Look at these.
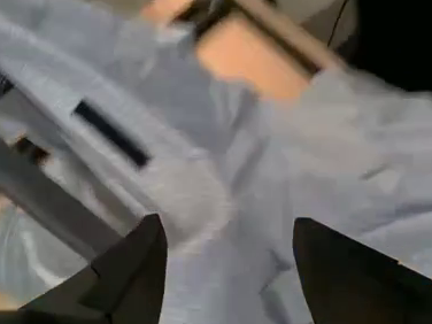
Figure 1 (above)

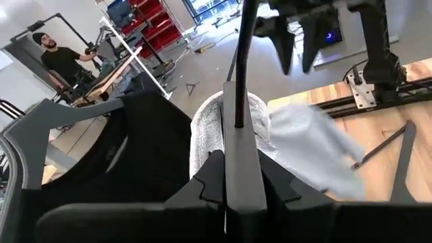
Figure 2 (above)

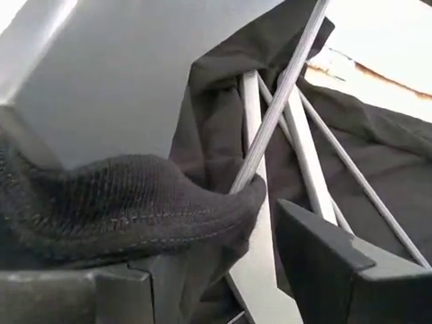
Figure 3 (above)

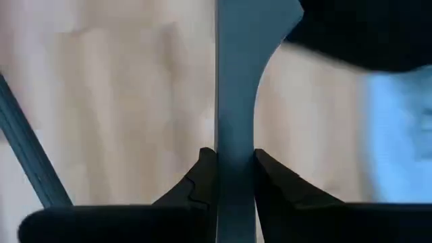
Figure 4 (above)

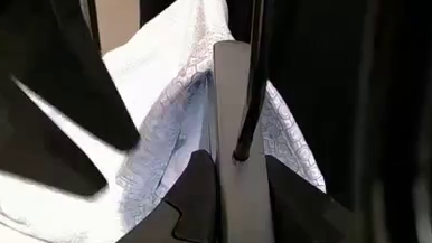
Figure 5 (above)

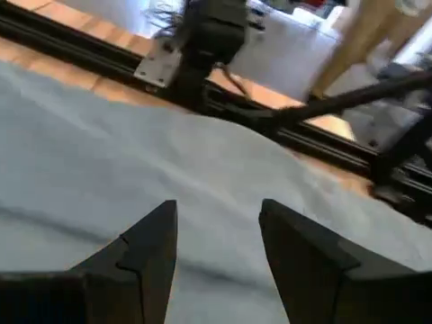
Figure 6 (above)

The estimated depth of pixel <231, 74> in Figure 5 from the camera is 11 centimetres.
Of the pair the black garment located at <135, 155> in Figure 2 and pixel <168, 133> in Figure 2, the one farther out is pixel <168, 133> in Figure 2.
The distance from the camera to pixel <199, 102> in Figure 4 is 25 centimetres.
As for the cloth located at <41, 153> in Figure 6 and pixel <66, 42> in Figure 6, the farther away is pixel <66, 42> in Figure 6.
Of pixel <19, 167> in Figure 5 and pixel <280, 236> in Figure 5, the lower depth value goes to pixel <280, 236> in Figure 5.
